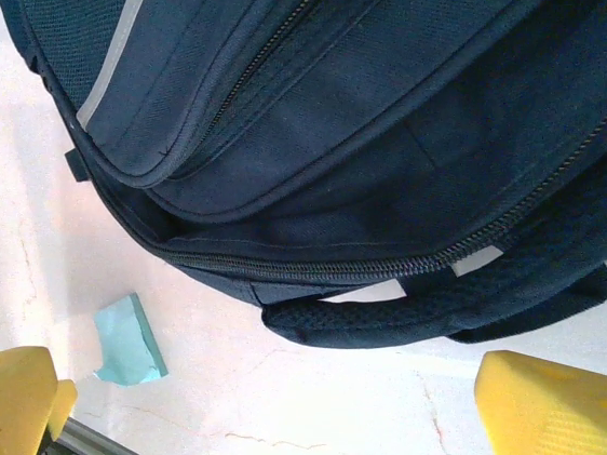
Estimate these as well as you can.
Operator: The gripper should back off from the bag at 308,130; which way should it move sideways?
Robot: left
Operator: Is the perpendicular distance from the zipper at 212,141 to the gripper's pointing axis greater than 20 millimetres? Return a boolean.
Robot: true
